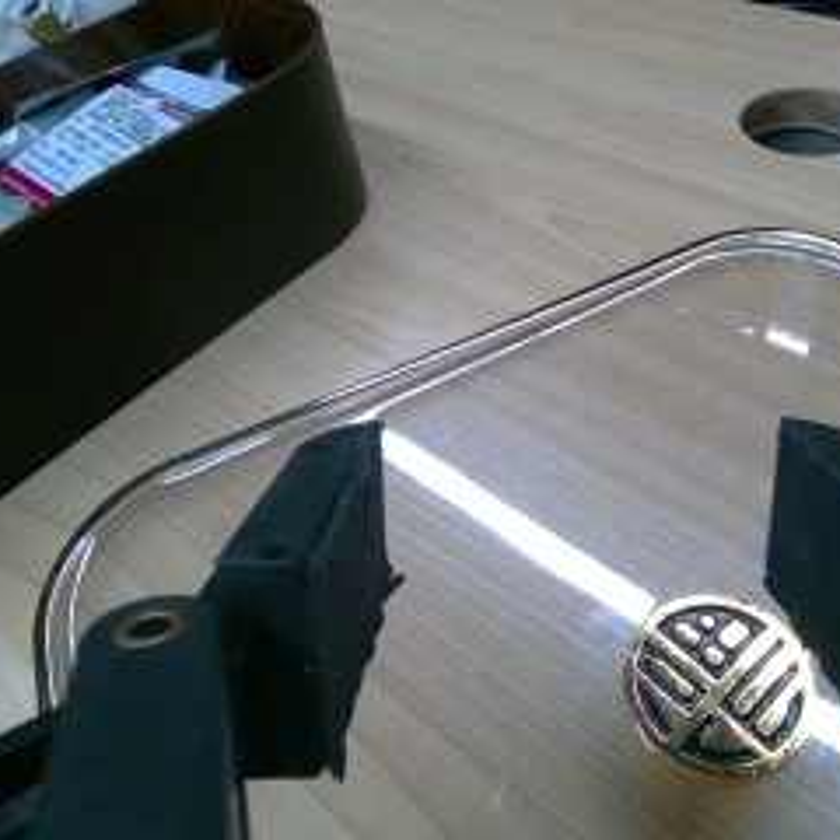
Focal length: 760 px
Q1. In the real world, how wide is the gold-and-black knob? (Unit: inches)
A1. 1.2 inches

